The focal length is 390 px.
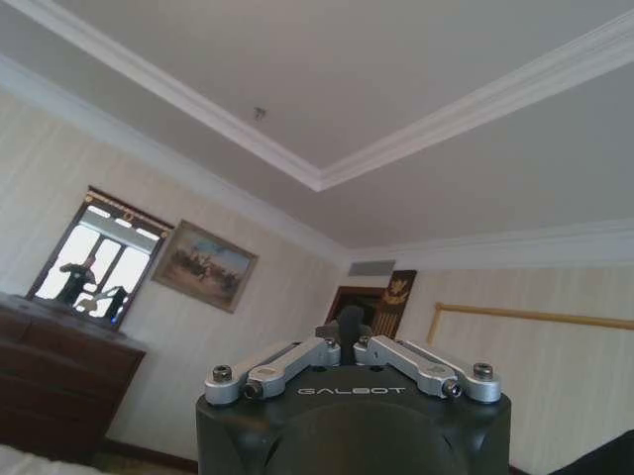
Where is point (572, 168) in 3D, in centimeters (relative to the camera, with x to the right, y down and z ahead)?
(113.3, -32.8, 172.9)

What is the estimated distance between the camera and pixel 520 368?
2057 mm

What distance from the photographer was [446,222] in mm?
2710

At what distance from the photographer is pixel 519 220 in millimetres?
2315

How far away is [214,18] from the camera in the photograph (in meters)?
1.851

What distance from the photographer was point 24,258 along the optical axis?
2901 millimetres

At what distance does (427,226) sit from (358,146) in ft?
2.767

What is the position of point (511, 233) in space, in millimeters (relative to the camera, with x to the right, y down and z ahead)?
(1227, -58, 2465)

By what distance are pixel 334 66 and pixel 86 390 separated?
260.2 cm

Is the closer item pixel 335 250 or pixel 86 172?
pixel 86 172

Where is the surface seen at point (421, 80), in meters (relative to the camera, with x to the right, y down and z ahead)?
(0.463, -0.724, 1.741)

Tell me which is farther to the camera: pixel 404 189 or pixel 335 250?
pixel 335 250

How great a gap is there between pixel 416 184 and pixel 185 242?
2.094 meters

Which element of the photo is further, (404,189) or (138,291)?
(138,291)

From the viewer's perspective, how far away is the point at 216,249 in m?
3.565

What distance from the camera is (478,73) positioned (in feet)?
5.216

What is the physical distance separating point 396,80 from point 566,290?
1.403 m

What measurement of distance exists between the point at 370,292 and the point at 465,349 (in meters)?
1.228

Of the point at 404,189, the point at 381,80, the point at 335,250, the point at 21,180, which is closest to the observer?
the point at 381,80

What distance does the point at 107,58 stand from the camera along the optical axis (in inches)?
92.95

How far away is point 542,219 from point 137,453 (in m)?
3.419

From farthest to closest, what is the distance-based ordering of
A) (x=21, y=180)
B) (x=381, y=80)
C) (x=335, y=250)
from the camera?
(x=335, y=250)
(x=21, y=180)
(x=381, y=80)

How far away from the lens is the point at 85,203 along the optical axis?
10.052 feet
